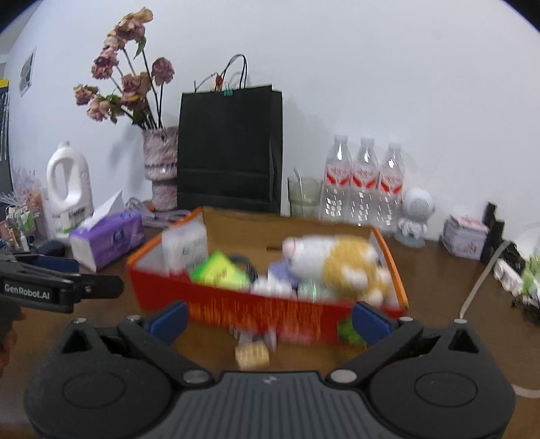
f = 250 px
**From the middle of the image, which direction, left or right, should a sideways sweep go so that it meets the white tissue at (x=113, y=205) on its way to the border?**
left

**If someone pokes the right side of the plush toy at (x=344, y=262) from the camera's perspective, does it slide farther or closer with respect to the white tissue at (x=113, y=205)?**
closer

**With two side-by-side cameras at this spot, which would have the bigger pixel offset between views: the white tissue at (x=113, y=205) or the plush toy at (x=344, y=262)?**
the plush toy

